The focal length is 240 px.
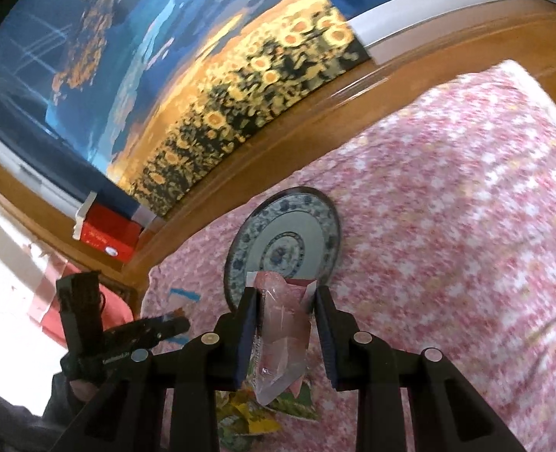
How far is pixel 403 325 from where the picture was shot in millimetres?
148

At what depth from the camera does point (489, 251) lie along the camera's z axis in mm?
122

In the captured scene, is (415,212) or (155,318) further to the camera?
(155,318)

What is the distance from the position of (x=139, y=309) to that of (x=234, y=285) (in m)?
0.58

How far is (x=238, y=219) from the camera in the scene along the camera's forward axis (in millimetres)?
368

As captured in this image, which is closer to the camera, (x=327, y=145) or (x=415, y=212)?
(x=415, y=212)

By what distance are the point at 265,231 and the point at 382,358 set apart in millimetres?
270

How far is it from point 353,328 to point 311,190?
0.21 meters

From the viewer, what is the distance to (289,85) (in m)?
0.26

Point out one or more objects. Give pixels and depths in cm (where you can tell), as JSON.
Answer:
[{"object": "plate", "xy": [287, 239], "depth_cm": 28.8}, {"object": "red box", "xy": [110, 236], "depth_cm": 57.7}, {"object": "pink see-through snack packet", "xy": [283, 320]}]

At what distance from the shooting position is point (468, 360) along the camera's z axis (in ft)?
0.32

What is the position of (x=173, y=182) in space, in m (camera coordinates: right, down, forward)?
(-0.195, -0.081, 0.404)

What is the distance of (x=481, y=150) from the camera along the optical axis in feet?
0.50

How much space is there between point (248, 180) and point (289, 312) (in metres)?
0.26

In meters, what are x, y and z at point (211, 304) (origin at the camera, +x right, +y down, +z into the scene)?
(-0.102, 0.118, 0.336)

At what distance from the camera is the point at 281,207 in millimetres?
320

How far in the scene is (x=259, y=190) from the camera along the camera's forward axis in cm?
34.6

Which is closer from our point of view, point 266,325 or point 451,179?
point 266,325
